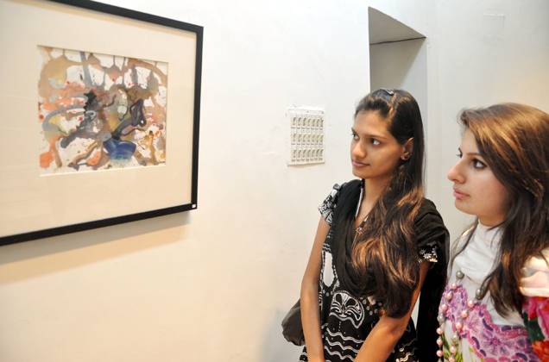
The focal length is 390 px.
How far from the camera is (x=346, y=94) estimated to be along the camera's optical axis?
5.59 ft

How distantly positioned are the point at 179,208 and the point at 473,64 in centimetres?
224

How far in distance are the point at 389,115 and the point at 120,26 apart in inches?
27.2

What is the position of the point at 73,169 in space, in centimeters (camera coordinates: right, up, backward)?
(-42, 2, -81)

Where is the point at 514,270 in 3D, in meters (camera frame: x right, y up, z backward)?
(0.42, -0.16, -0.70)

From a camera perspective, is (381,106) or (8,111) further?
(381,106)

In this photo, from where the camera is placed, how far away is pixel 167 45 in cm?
97

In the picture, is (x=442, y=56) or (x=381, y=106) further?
(x=442, y=56)

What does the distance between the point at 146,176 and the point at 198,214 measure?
8.7 inches

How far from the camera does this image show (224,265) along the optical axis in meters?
1.20

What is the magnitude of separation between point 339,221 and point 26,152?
2.55 feet

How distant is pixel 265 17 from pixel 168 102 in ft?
1.72

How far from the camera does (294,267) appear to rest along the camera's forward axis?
1486 millimetres

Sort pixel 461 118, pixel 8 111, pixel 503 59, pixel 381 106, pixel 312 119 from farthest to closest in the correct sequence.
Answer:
pixel 503 59, pixel 312 119, pixel 381 106, pixel 461 118, pixel 8 111

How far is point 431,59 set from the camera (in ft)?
8.24

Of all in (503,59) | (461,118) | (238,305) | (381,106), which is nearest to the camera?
(461,118)

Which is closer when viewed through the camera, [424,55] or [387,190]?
[387,190]

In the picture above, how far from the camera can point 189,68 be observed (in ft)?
3.37

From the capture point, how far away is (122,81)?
0.88m

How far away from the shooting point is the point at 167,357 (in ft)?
3.44

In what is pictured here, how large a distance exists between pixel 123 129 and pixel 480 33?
2382 mm

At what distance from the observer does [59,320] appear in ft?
2.71

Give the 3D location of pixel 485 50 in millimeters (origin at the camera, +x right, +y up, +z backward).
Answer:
(1310, 812, -2434)
